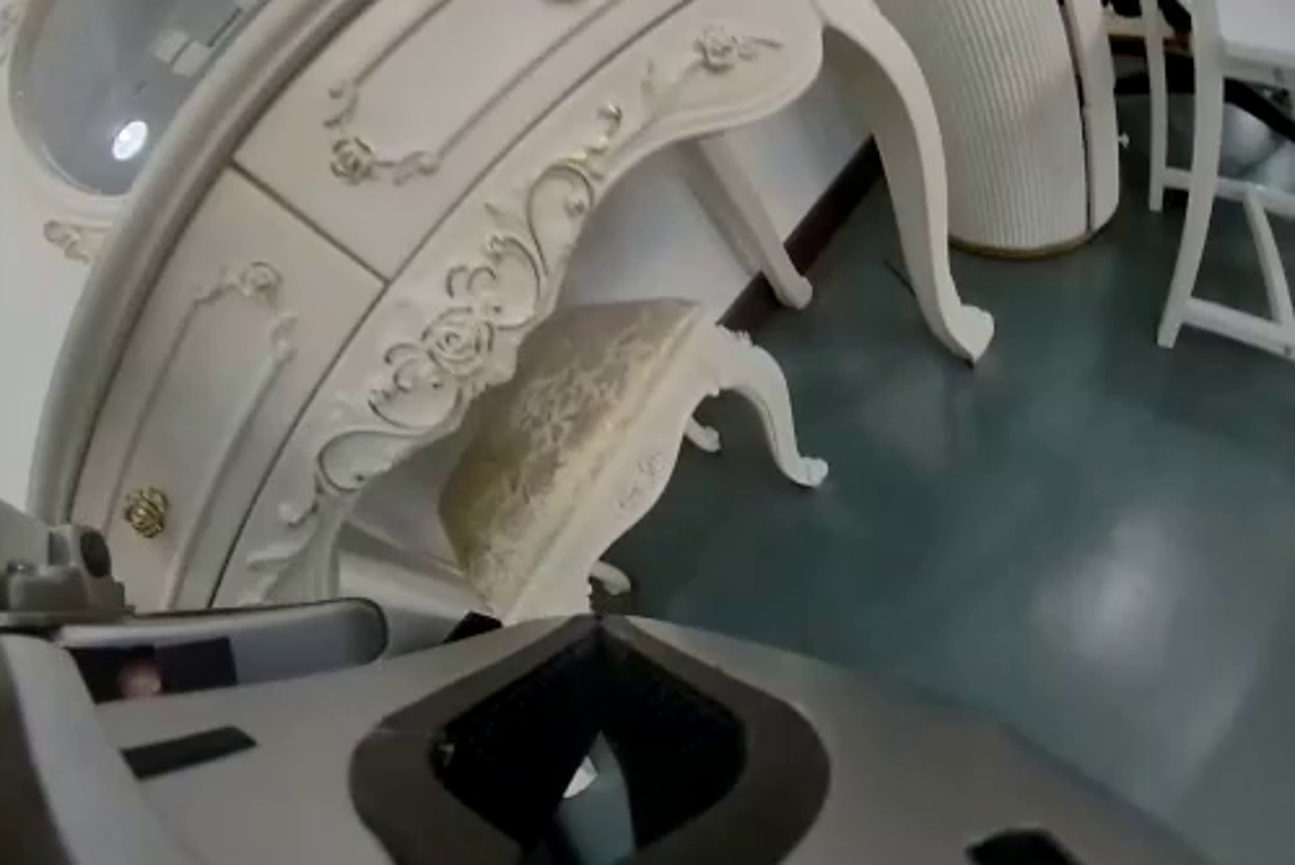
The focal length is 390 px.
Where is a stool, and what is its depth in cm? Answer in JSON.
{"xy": [569, 422], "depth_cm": 35.1}
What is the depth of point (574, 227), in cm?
21.9
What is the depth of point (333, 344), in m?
0.201
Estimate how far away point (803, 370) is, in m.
0.691
